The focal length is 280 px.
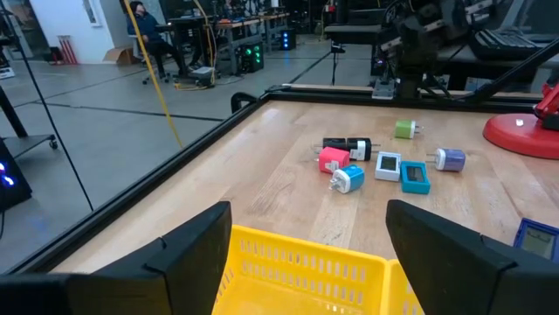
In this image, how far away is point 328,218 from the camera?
0.36m

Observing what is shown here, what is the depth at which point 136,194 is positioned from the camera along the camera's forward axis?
410 mm

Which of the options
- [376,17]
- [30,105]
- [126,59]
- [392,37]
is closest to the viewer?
[392,37]

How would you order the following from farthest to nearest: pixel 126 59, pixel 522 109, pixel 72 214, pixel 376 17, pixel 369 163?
pixel 126 59 → pixel 72 214 → pixel 376 17 → pixel 522 109 → pixel 369 163

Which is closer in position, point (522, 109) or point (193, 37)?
point (522, 109)

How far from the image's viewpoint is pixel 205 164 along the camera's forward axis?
1.624ft

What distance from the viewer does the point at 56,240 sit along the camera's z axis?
325mm

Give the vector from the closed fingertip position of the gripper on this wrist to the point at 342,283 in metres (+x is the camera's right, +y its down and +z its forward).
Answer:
(0.042, 0.087, 0.132)

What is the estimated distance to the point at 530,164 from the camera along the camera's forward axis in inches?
17.11

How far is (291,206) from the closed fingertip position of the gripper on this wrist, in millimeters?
274

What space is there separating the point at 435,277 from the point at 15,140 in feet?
11.16

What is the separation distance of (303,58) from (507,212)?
521.4cm

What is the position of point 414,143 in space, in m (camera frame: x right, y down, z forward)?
(0.245, -0.032, 0.521)

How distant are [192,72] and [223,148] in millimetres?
4061

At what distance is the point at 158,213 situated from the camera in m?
0.39

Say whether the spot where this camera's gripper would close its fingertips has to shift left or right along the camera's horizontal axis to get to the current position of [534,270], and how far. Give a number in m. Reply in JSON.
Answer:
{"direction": "right", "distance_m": 0.040}

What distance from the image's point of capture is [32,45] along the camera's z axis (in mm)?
5457

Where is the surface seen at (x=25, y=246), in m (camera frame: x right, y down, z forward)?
(-1.361, 0.455, 1.491)

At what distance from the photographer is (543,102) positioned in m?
0.48

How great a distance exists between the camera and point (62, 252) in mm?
321

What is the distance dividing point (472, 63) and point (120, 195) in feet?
3.18

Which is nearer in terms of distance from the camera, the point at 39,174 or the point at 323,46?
the point at 39,174

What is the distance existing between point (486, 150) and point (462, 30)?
0.20m

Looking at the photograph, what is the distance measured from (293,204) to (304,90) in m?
0.49

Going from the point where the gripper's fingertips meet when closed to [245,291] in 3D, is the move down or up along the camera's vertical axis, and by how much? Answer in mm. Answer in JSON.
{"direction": "down", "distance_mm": 106}

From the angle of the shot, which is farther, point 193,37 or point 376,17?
point 193,37

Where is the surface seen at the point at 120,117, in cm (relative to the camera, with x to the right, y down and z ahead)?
(-184.6, -49.1, 322.9)
